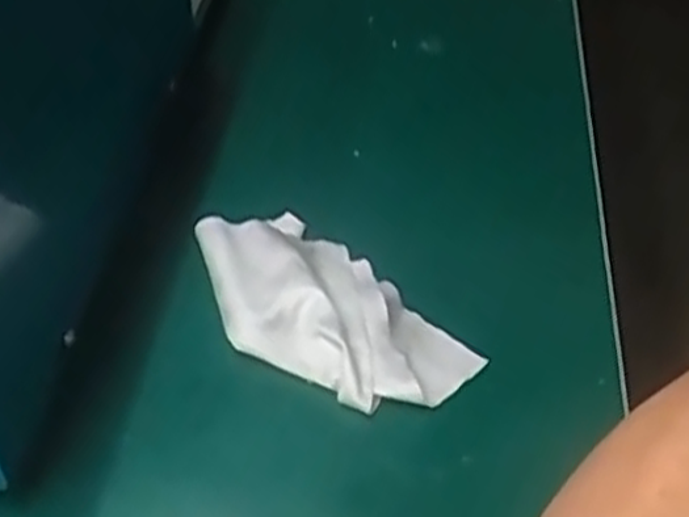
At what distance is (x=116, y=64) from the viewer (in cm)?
48.6

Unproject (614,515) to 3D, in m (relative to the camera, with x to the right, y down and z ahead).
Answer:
(0.076, 0.073, 0.274)

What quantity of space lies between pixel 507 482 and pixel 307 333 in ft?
0.318

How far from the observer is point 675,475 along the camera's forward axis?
27.7cm

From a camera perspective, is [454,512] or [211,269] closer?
[454,512]

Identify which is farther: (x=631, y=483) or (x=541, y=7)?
(x=541, y=7)

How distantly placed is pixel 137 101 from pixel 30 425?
0.190 m

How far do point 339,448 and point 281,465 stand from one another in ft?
0.074

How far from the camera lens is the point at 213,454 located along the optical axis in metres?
0.370

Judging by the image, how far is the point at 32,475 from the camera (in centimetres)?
34.9

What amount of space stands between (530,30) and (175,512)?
0.339m

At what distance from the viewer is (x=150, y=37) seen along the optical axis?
49.5 centimetres

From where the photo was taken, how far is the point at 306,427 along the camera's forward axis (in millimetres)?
375

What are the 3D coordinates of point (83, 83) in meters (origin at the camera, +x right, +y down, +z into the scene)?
(-0.129, -0.086, 0.487)

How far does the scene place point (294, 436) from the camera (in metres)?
0.373

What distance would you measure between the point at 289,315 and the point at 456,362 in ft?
0.231

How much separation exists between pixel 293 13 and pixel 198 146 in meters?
0.183

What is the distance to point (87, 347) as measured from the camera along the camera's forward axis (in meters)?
0.380

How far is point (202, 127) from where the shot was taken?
0.508 meters

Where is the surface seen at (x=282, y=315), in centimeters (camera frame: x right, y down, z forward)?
(-2.5, 2.3, 39.7)

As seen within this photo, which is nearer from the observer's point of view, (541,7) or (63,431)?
(63,431)

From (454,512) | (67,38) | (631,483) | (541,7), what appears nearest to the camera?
(631,483)

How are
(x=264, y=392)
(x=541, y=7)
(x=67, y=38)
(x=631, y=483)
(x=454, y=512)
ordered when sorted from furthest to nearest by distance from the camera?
1. (x=541, y=7)
2. (x=67, y=38)
3. (x=264, y=392)
4. (x=454, y=512)
5. (x=631, y=483)
